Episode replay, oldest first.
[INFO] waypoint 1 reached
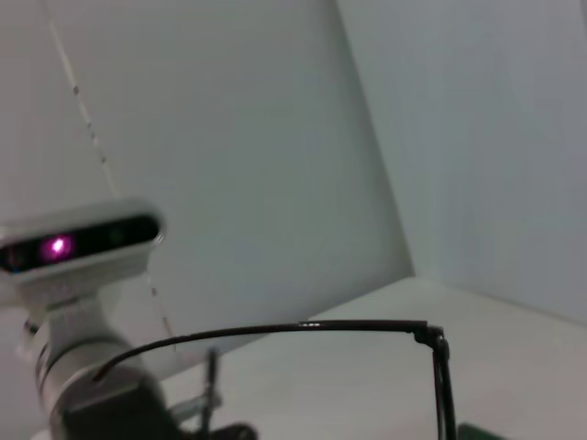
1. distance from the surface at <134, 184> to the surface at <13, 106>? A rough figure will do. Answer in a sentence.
The distance is about 159 millimeters.
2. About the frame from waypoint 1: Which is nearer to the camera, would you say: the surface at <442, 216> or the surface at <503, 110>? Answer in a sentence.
That would be the surface at <503, 110>.
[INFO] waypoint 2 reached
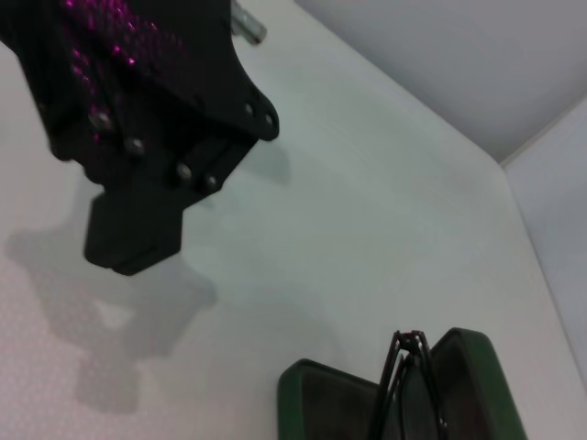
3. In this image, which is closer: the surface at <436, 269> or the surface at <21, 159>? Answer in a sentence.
It looks like the surface at <21, 159> is nearer.
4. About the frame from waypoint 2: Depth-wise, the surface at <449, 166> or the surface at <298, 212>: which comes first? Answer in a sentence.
The surface at <298, 212> is closer to the camera.
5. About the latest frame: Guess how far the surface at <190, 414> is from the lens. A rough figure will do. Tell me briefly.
Looks like 213 millimeters.
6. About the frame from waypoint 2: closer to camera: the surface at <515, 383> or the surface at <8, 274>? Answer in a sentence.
The surface at <8, 274> is nearer.
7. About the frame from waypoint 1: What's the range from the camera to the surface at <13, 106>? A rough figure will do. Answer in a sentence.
It's about 647 millimeters away.
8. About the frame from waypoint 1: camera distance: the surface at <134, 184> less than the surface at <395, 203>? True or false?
True
